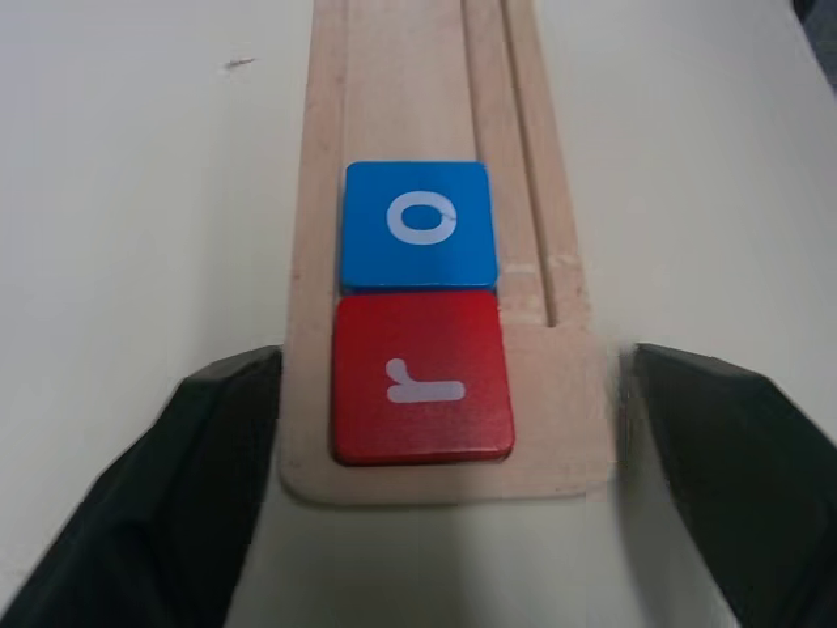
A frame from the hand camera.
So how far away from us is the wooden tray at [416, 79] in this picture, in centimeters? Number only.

13.3

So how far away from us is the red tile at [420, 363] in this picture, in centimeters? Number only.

9.4

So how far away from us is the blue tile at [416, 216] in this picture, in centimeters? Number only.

10.6

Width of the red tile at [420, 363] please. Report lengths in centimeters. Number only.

3.1

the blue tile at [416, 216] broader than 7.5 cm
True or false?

False.

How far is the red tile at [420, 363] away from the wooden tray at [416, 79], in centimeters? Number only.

8.0

